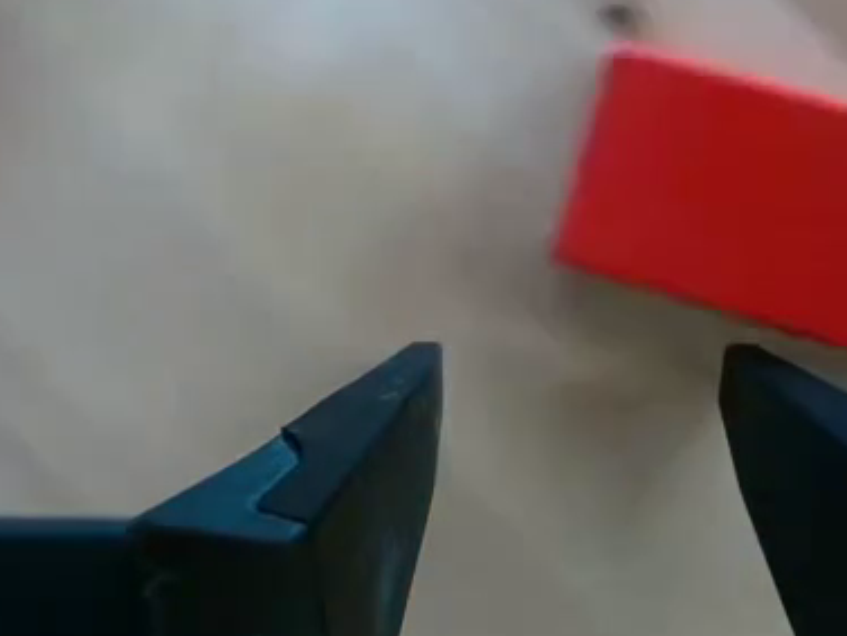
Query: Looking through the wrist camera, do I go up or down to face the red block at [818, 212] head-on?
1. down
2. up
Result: 2
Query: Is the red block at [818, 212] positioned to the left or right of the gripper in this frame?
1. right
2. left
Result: 1
